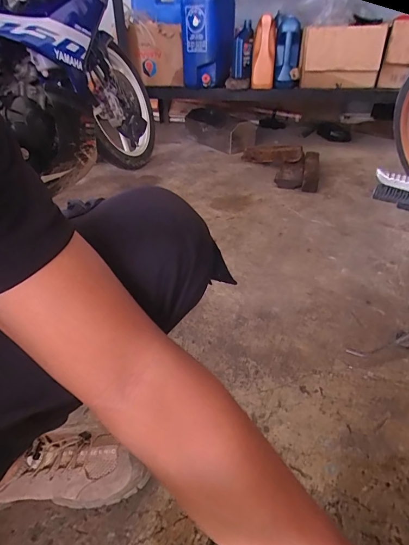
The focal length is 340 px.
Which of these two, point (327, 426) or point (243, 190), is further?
point (243, 190)

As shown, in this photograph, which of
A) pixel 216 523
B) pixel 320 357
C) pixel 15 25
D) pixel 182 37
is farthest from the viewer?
pixel 182 37

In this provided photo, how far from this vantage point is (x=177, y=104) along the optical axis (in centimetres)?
216.8

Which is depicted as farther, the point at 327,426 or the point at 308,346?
the point at 308,346

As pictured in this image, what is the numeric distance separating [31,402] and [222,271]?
0.21m

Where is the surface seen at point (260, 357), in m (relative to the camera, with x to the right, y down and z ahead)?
(0.115, 0.173, 0.688)

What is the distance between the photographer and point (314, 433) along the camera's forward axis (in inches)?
22.09

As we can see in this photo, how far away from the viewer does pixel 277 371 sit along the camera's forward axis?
0.66 meters

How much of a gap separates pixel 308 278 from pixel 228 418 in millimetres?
697

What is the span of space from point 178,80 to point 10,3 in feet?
2.61

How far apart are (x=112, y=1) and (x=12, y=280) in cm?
167.2

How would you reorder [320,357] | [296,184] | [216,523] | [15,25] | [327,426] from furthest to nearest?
[296,184] → [15,25] → [320,357] → [327,426] → [216,523]

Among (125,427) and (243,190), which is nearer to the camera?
(125,427)

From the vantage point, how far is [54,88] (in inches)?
38.47

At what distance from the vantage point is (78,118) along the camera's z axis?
1.04 metres

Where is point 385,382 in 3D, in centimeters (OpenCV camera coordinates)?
(34.1, 20.8, 63.3)

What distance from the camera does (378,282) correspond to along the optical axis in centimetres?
86.7

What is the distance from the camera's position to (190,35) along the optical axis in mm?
1403

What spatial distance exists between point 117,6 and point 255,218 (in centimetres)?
109.1

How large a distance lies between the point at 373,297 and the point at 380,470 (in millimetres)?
417

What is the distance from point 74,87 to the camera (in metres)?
1.04

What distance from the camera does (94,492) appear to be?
460 mm

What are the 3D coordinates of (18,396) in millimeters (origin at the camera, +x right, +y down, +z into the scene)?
(-155, 104, 280)
